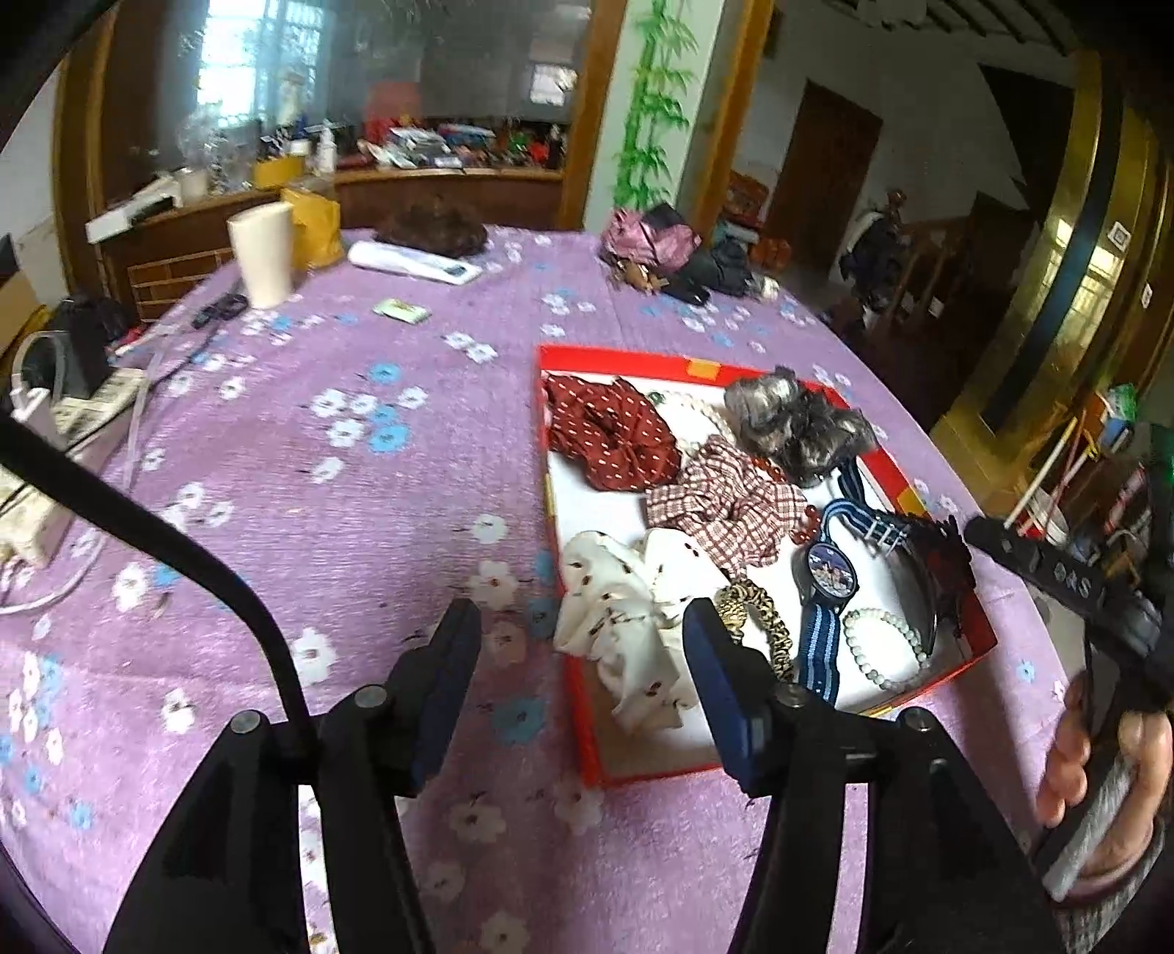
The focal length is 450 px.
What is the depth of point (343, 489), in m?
0.224
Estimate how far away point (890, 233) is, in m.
1.841
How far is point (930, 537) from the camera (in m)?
0.219
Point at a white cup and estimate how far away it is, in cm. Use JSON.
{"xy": [263, 233], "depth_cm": 30.0}
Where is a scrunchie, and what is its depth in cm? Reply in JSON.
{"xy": [605, 425], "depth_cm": 24.1}
